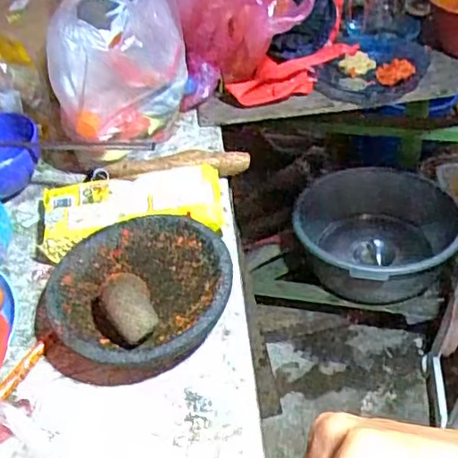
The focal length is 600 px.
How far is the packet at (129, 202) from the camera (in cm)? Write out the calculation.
Edge pixels: (40, 229), (221, 195)
Physical size ≈ 24.4 cm
Apparent size = √((221 - 40)² + (229 - 195)²) = 184 px
Distance = focal length · physical size / apparent size = 600 · 24.4 / 184 = 79.6 cm
